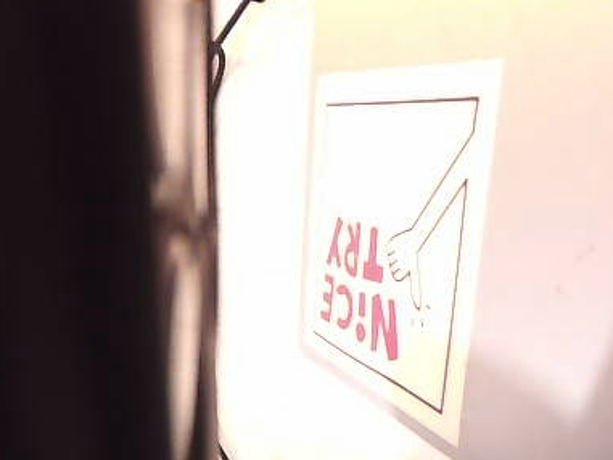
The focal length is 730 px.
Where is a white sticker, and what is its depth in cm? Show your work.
Pixel: (399, 258)
Edges: (372, 391), (410, 69)
Span in pixels = √((410 − 372)² + (391 − 69)²) = 324 px
Real span ≈ 9.1 cm
Distance from the camera = focal length × real span / span in pixels = 730 × 9.1 / 324 = 20.5 cm
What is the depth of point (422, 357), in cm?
19.3
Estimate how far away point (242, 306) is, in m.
0.385
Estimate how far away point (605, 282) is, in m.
0.135
